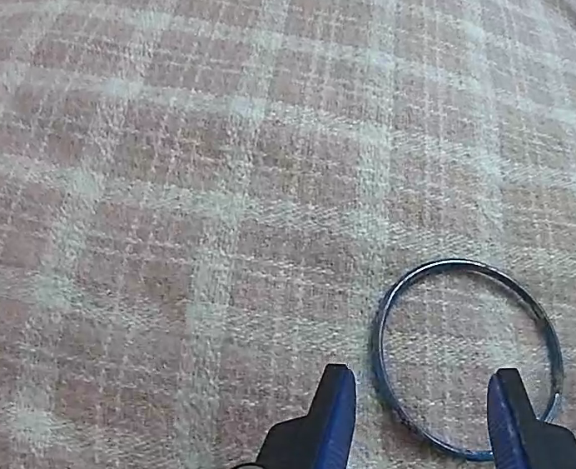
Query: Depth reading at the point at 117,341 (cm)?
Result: About 14.1 centimeters
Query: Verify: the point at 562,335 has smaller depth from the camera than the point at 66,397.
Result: No
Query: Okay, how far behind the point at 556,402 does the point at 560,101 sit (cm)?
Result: About 6.7 centimeters
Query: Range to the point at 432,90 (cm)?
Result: About 20.2 centimeters
